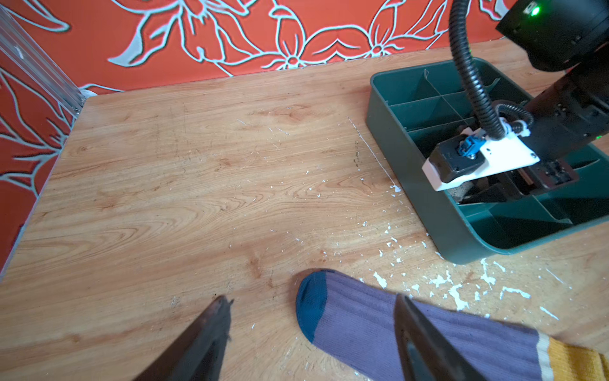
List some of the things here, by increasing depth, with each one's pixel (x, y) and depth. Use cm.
1. purple sock: [350, 320]; 24.5 cm
2. green plastic divided box: [411, 110]; 37.6 cm

